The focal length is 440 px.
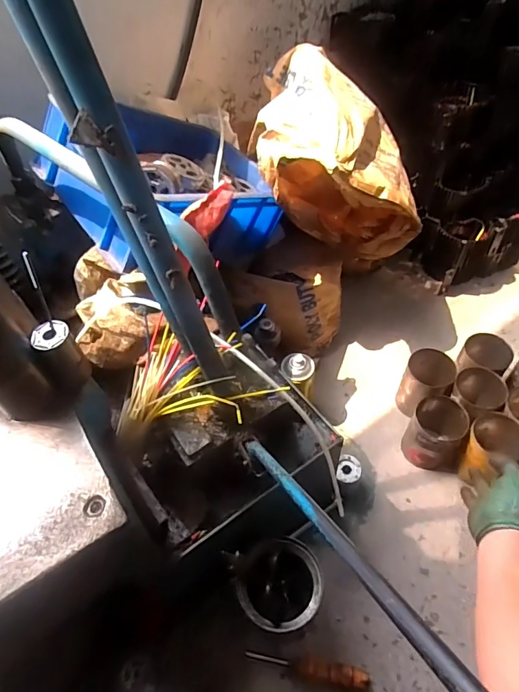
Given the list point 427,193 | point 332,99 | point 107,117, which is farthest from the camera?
point 427,193

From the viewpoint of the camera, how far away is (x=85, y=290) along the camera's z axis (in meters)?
0.68

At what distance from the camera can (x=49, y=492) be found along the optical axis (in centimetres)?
42.5

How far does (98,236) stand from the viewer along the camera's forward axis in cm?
69.4

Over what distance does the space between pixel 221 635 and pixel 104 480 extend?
0.45m

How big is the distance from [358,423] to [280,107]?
2.060 ft

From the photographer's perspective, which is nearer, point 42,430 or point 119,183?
point 119,183

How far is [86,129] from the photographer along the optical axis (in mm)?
305

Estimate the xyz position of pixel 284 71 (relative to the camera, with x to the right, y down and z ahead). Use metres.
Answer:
(0.050, -0.559, 0.909)

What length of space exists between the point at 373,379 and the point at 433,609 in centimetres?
45.0

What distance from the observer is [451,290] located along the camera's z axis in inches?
45.09

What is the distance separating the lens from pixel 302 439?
0.65 m

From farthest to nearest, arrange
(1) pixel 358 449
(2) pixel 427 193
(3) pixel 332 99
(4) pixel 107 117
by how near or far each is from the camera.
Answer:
(2) pixel 427 193, (1) pixel 358 449, (3) pixel 332 99, (4) pixel 107 117

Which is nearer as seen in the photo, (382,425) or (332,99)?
(332,99)

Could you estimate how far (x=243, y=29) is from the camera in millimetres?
970

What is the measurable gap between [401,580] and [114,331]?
2.003 ft

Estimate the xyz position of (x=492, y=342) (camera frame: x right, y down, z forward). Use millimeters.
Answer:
(461, -7, 880)

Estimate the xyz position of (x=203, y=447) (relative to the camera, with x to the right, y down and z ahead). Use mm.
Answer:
(-68, 125, 541)

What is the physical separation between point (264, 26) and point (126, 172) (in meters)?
0.89

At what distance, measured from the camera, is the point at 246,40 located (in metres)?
0.99

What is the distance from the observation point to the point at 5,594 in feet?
1.23

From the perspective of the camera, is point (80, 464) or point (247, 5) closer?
point (80, 464)

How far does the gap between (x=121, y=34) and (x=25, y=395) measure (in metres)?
0.73
